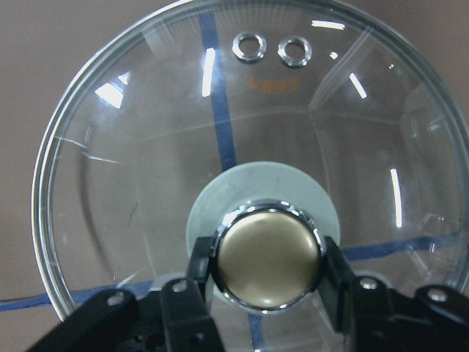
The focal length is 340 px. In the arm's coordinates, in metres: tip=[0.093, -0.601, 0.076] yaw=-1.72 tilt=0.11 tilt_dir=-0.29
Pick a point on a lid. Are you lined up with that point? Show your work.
Lid: at (210, 87)
Where the gripper would land: (265, 258)
Offset right in the picture ≈ -0.029 m
Offset up in the picture ≈ 0.089 m
Picture right, in the arm's axes = (cos(yaw), sin(yaw)) = (cos(-1.72), sin(-1.72)) = (-0.149, -0.989)
Picture up, in the arm's axes = (-sin(yaw), cos(yaw)) = (0.989, -0.149)
Move = offset right × picture right + offset up × picture up = -0.029 × (-0.149, -0.989) + 0.089 × (0.989, -0.149) = (0.092, 0.015) m
Goal = tip + move = (0.093, -0.601) + (0.092, 0.015) = (0.185, -0.586) m
Distance to move = √(0.092² + 0.015²) = 0.093 m
Lined up (within 0.02 m)? 0.093 ≥ 0.02, so no
